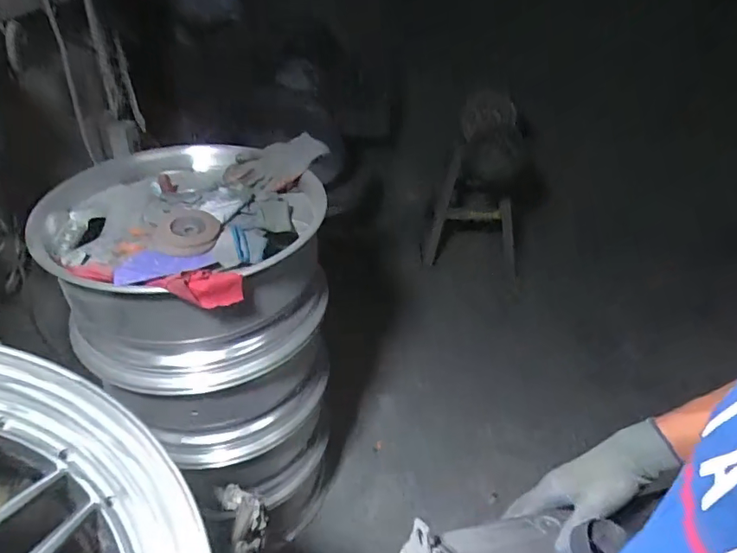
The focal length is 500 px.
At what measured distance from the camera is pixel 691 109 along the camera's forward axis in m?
1.404

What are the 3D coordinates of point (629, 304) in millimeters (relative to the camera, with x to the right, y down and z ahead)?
(987, 106, 1882)

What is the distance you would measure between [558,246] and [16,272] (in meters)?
1.697

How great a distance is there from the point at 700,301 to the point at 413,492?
127.7 centimetres

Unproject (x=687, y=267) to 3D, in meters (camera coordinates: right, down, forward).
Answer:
(1.185, -0.034, 1.849)

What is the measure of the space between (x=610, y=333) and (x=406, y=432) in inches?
36.94

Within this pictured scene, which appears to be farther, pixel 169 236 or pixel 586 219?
pixel 586 219

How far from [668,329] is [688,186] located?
1.729ft

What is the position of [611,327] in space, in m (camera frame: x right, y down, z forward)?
(0.923, 0.196, 1.892)

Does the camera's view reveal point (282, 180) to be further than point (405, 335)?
No

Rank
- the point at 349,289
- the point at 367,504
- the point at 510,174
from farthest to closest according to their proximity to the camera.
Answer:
1. the point at 349,289
2. the point at 510,174
3. the point at 367,504

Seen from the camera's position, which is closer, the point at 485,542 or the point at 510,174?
the point at 485,542

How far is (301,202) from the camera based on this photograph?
92.3 centimetres

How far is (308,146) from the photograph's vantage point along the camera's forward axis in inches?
38.67

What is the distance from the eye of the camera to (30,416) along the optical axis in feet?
1.614

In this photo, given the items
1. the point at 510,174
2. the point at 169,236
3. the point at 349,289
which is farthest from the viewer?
the point at 349,289

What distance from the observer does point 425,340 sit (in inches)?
78.11

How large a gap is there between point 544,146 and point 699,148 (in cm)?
49.9

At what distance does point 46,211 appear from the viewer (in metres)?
0.847

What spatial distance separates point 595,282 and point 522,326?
1.064 feet

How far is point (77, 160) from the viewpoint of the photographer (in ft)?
3.463

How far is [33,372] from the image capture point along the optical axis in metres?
0.478

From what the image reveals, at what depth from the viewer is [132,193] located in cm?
96.9
